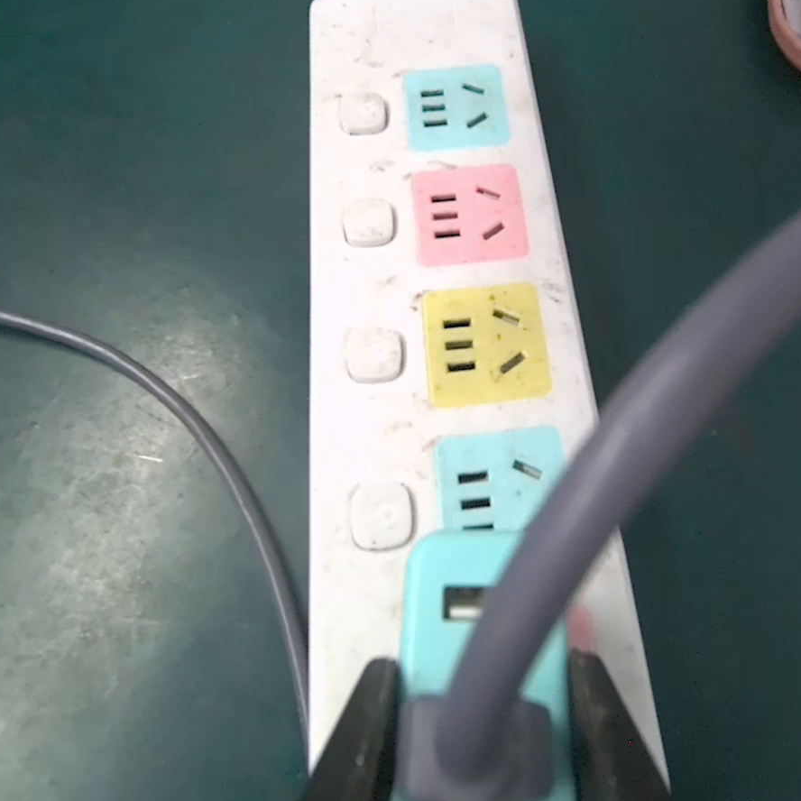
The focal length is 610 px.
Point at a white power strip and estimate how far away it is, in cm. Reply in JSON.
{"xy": [436, 211], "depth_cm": 18.7}
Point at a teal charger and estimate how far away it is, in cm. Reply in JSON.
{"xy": [454, 560], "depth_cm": 9.1}
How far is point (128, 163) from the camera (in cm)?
23.8
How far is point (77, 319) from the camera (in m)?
0.21
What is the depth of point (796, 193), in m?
0.24
